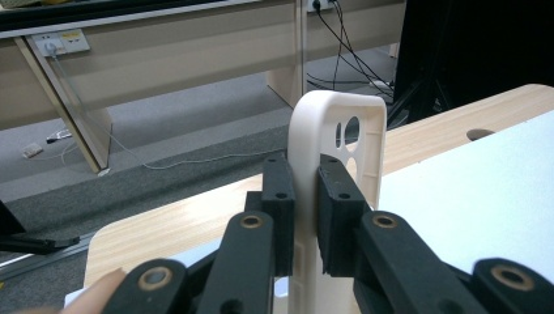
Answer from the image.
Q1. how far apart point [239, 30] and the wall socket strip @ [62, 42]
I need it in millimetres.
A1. Somewhere around 753 mm.

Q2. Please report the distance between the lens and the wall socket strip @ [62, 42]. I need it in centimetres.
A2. About 113.4 cm.

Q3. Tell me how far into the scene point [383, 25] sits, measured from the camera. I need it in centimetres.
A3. 167.0 cm or so.

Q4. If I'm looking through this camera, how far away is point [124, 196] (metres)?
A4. Approximately 1.336 m.

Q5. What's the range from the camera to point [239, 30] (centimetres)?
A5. About 140.6 cm.

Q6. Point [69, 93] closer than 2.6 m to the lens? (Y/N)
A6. Y

